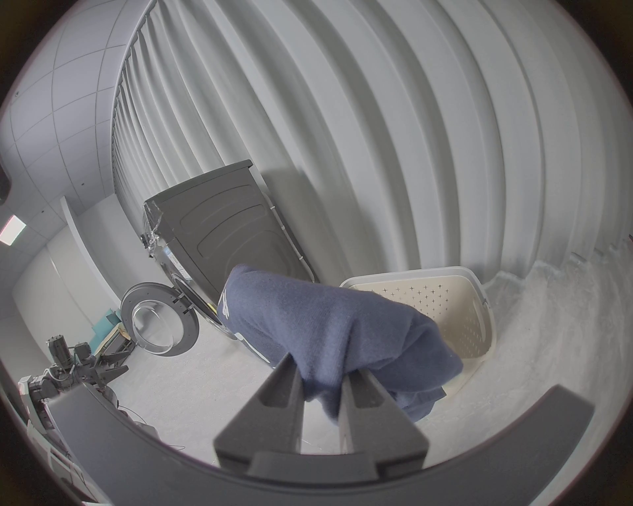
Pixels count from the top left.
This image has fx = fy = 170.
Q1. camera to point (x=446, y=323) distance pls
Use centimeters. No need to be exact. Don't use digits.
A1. forty-five centimetres

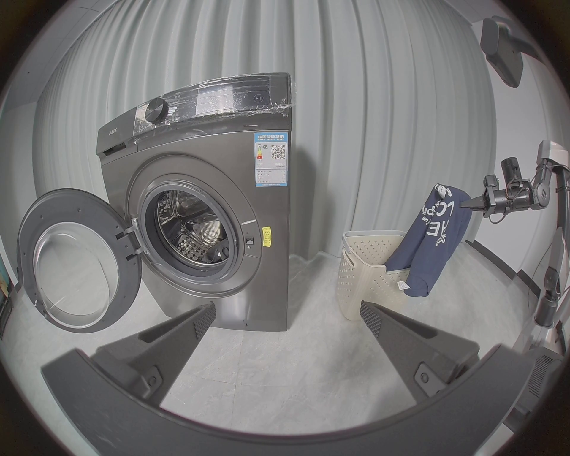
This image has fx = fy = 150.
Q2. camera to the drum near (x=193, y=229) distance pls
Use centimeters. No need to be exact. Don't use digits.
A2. seventy-one centimetres

